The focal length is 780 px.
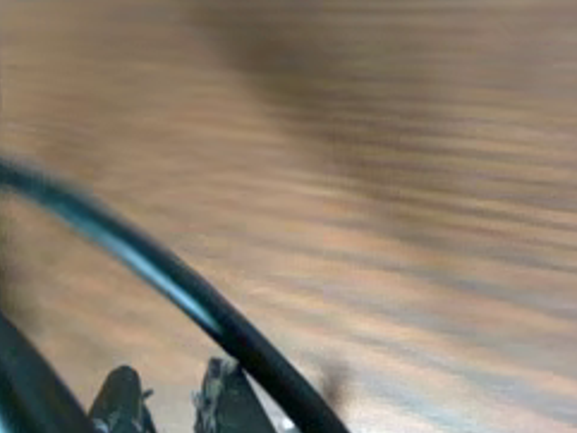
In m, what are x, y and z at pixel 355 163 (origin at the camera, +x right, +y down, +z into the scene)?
(0.024, -0.021, 0.306)

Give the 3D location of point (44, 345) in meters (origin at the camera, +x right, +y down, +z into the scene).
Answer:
(-0.111, 0.059, 0.343)

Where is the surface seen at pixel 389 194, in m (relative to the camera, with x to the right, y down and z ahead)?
(0.036, -0.009, 0.300)

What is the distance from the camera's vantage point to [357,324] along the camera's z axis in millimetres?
299

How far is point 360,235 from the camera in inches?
11.90

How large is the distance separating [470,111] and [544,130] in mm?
26

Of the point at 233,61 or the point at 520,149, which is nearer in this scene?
the point at 520,149

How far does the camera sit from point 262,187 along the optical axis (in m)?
0.32

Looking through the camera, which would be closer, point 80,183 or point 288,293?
point 288,293

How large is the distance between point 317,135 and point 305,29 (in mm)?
45

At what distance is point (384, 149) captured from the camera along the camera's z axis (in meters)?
0.30

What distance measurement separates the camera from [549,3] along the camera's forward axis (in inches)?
11.40

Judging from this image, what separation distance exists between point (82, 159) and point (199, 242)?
0.238ft

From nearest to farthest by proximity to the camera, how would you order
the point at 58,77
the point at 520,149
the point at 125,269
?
the point at 520,149
the point at 125,269
the point at 58,77

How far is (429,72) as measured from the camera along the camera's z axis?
300 mm

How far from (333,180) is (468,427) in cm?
9.9

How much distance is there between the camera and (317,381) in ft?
0.99

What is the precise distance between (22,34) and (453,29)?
0.21 metres

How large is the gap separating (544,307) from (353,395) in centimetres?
7.3

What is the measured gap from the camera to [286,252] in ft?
1.02

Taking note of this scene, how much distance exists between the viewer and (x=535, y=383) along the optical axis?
27.8 centimetres

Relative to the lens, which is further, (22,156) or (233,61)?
(22,156)

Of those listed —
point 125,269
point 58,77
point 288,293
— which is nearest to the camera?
point 288,293
